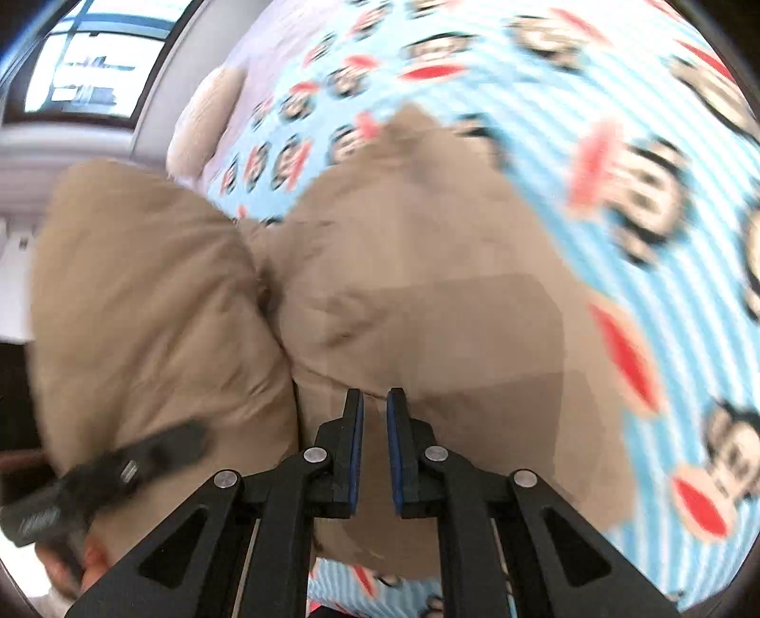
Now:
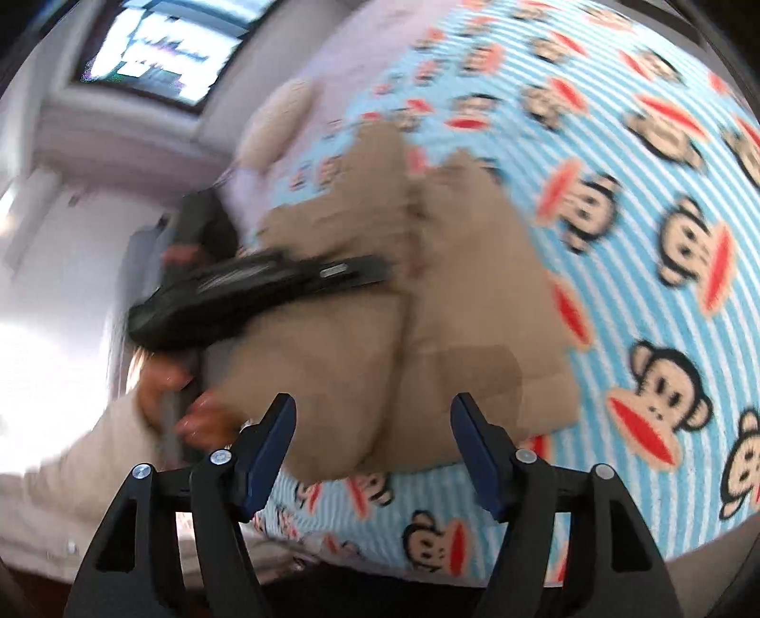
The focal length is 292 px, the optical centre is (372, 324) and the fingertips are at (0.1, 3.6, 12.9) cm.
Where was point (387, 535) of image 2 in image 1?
[402, 612]
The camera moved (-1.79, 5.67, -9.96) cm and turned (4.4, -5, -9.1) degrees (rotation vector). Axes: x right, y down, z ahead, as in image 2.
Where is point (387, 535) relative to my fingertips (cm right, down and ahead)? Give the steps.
Match in image 1: (402, 612)
Lens distortion: too large to triangulate
Depth by eye ≈ 24.5 cm
Right of the camera ≈ 1.6 cm
Down from the camera ≈ 22.0 cm
Offset = (right, down, depth) - fingertips = (1.6, 22.0, 24.5) - (0.1, 3.6, 12.9) = (1.5, 18.4, 11.6) cm
If I closed now, would that point be between the fingertips? no
